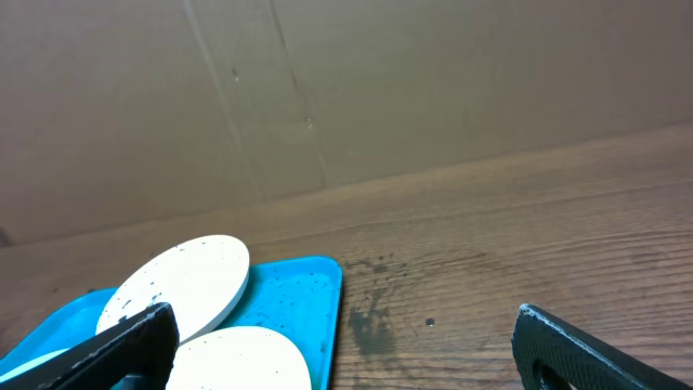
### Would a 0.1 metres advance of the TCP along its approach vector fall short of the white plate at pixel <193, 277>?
yes

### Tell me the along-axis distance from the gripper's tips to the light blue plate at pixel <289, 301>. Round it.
It's 23 centimetres.

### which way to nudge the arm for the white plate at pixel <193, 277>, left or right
Left for the white plate at pixel <193, 277>.

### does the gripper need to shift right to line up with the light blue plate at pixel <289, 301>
no

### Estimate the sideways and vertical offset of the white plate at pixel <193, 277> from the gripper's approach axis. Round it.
The alignment correction needed for the white plate at pixel <193, 277> in the gripper's frame is 20 centimetres left and 22 centimetres down.

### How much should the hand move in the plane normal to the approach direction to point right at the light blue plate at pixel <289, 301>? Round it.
Move the gripper 6 centimetres left and 20 centimetres down.

